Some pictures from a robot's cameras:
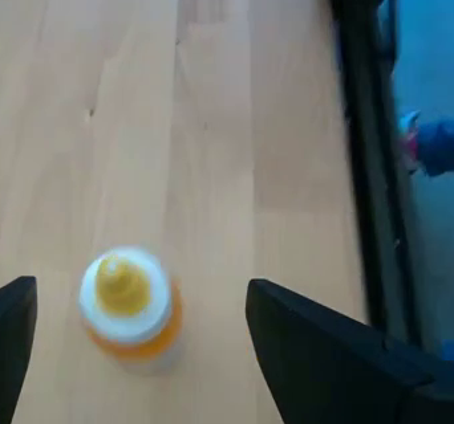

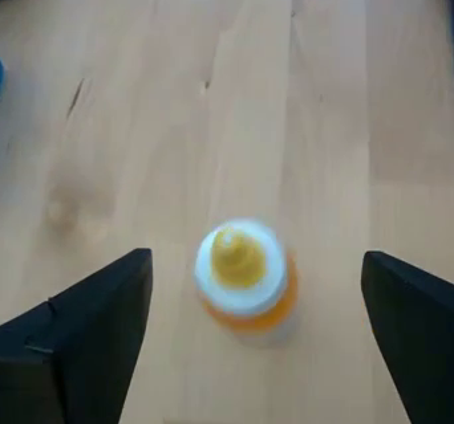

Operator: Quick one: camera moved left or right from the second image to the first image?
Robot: Right.
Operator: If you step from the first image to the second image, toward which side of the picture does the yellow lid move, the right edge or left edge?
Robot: Right edge.
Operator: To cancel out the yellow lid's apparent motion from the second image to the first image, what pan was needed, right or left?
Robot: Left.
